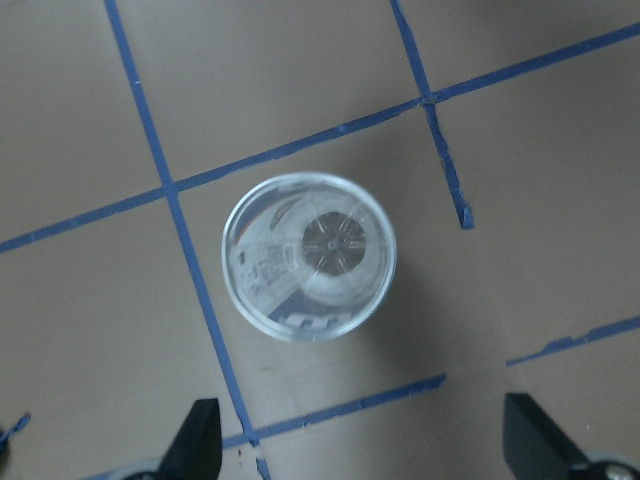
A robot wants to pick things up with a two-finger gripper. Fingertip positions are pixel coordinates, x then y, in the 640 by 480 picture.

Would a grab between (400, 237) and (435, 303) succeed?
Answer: No

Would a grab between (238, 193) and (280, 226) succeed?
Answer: Yes

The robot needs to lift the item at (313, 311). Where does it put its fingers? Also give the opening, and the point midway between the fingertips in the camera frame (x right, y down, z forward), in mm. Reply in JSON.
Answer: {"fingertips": [[247, 340], [321, 262]], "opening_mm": 86, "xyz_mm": [-31, 49, 362]}

